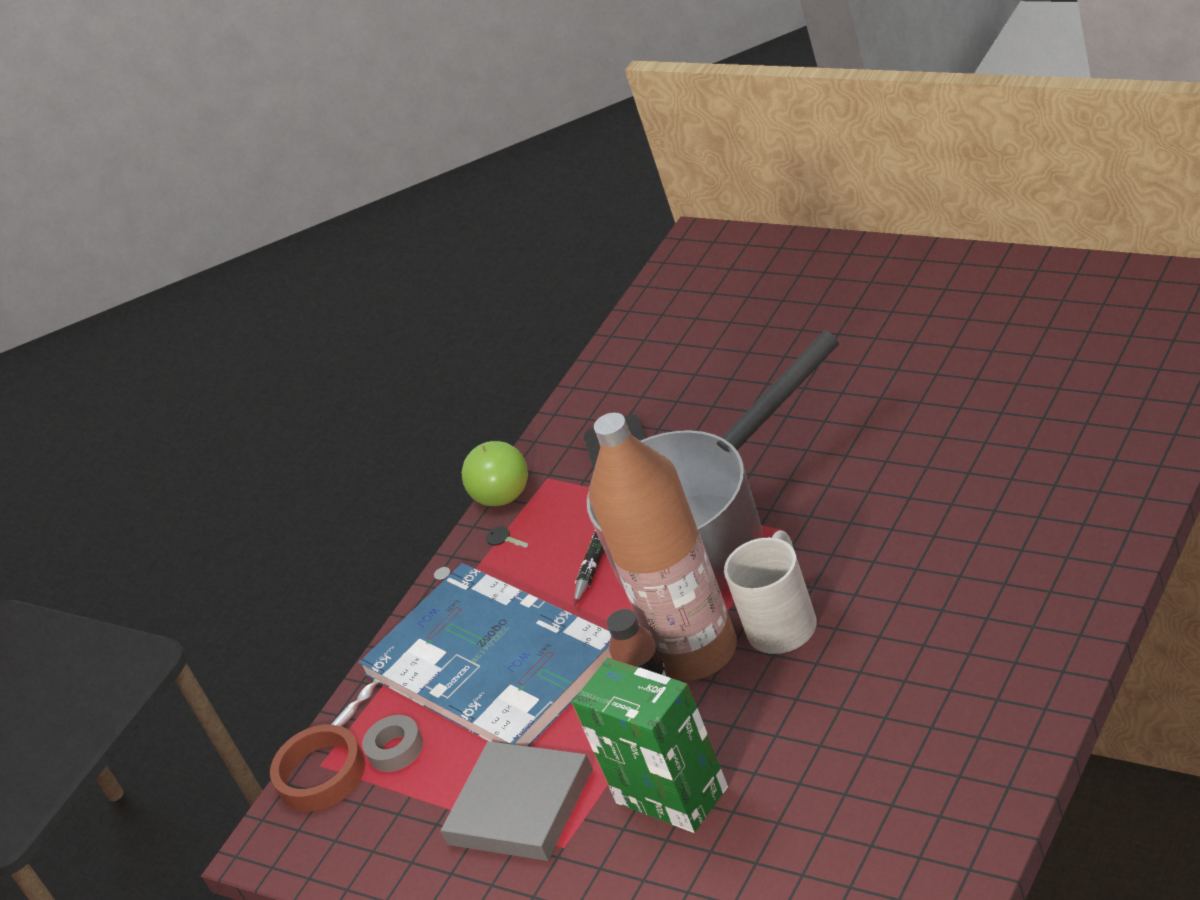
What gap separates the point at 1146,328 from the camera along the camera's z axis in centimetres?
242.2

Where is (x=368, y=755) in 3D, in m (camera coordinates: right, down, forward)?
(-0.236, 0.311, 2.250)

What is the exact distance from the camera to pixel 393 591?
3.935 m

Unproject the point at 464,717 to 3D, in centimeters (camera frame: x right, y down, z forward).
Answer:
(-13.8, 27.2, 224.9)

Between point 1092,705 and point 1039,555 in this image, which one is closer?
point 1092,705

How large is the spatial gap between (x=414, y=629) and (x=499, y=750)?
228mm

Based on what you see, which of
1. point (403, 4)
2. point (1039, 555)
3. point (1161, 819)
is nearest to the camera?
point (1039, 555)

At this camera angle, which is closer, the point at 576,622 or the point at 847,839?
the point at 847,839

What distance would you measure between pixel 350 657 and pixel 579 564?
1.512 m

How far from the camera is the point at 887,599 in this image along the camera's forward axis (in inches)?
87.77

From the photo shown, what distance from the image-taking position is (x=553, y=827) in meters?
2.106

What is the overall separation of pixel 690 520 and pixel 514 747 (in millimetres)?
292

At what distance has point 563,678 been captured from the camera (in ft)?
7.379

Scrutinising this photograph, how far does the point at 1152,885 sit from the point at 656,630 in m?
1.166

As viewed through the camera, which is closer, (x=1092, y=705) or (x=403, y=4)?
(x=1092, y=705)

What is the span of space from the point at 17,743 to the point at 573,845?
1.374 meters

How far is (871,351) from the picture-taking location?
8.299ft

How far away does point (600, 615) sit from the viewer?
7.653 feet

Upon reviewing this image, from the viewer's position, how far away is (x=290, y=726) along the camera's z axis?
3752mm

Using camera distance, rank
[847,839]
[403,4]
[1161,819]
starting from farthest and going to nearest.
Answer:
[403,4], [1161,819], [847,839]

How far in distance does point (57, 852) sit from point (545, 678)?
5.646ft

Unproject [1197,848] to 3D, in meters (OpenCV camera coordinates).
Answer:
(0.822, 0.549, 3.043)

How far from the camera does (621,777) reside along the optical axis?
2085 mm
